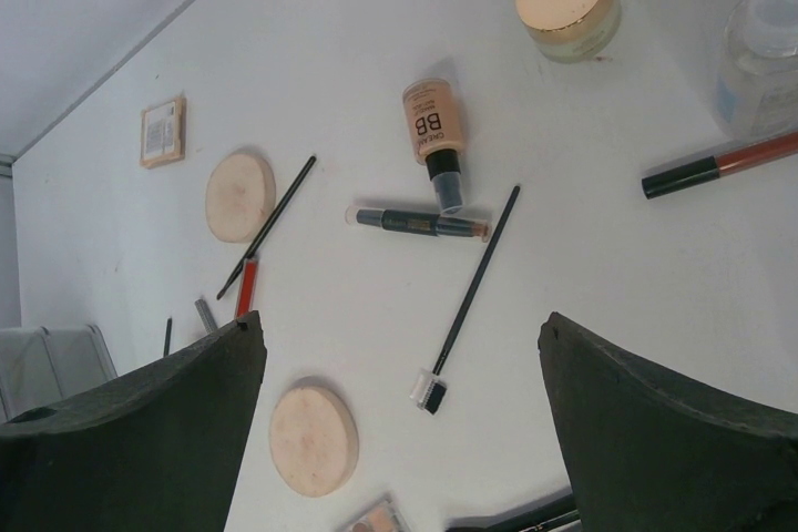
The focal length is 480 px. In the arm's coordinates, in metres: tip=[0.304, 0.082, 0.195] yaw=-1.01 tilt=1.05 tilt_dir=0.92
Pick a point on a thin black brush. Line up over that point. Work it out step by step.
Thin black brush: at (428, 394)
Where the gripper would land: (554, 307)
Gap right in the image ≈ -0.091 m
Gap up in the image ≈ -0.066 m
Image right, in the arm's axes = (cos(yaw), sin(yaw)) = (cos(-1.01), sin(-1.01)) = (0.532, -0.847)
Image up, in the arm's axes = (-sin(yaw), cos(yaw)) = (0.847, 0.532)
Move = gap right × image right + gap up × image up = -0.091 × (0.532, -0.847) + (-0.066) × (0.847, 0.532) = (-0.104, 0.042) m
Goal = tip + move = (0.304, 0.082) + (-0.104, 0.042) = (0.200, 0.124) m
Distance to move = √((-0.104)² + 0.042²) = 0.112 m
Lined up already (within 0.02 m)? 0.112 ≥ 0.02, so no
